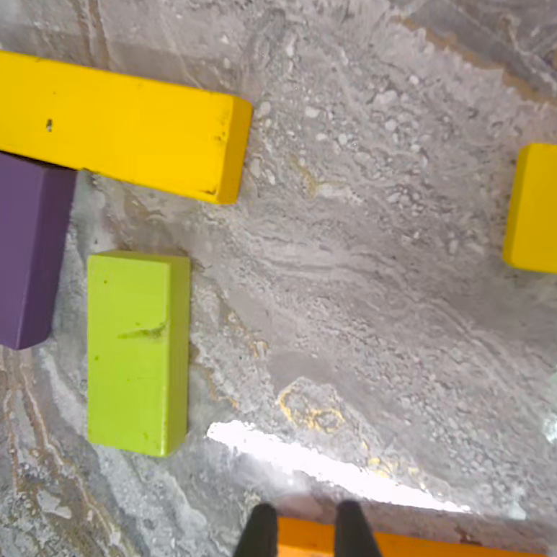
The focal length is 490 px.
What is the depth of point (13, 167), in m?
0.16
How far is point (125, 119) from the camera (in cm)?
14.7
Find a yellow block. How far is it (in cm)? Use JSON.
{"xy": [153, 133], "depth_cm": 14.5}
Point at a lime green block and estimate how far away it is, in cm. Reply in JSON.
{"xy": [138, 287], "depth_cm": 15.2}
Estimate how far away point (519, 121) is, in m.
0.14
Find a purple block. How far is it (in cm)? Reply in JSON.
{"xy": [23, 190], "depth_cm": 15.9}
